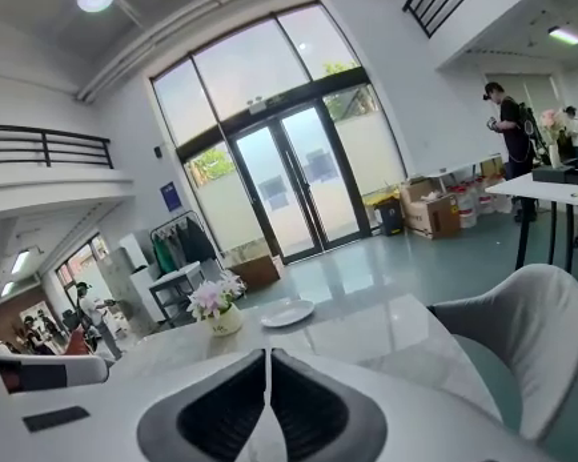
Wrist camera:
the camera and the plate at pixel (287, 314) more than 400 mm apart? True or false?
True
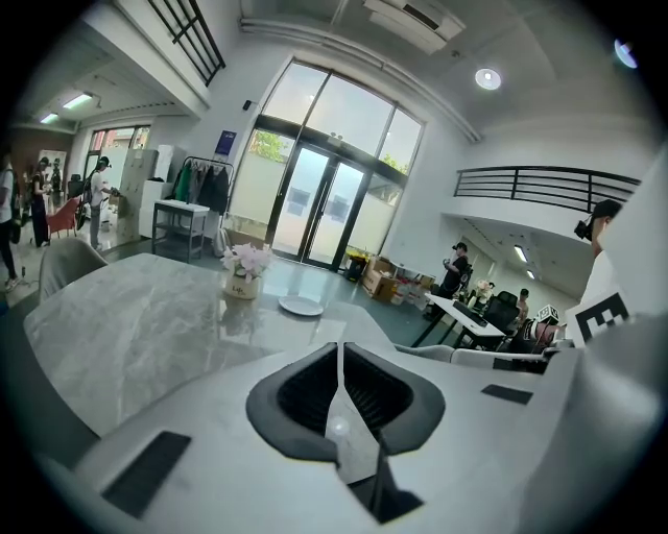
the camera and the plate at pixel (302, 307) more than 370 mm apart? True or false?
True
